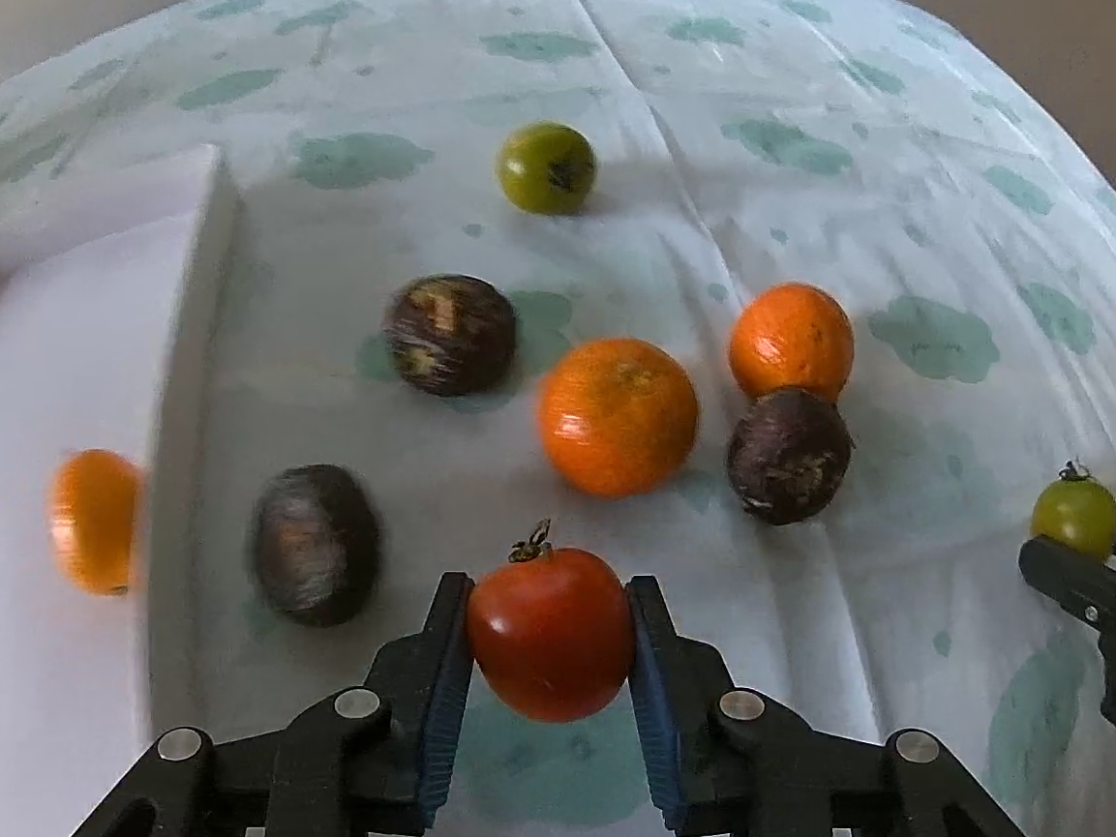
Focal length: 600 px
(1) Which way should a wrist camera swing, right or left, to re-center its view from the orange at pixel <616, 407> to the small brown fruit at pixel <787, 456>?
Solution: right
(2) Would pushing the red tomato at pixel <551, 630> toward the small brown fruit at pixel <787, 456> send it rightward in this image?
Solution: yes
